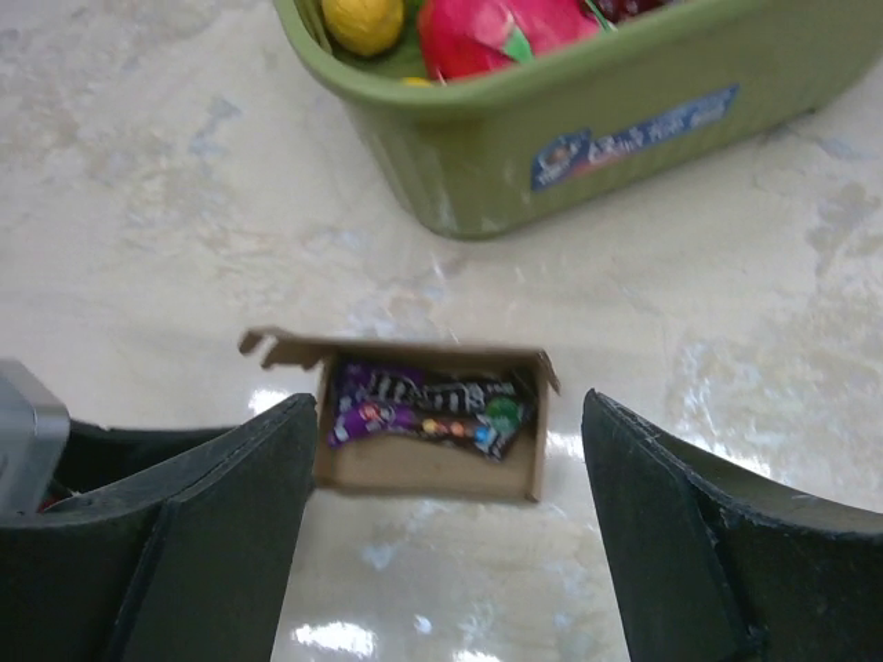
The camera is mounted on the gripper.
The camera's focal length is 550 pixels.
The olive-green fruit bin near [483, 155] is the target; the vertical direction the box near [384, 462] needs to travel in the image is up.
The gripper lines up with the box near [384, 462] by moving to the left.
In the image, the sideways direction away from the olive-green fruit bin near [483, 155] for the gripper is left.
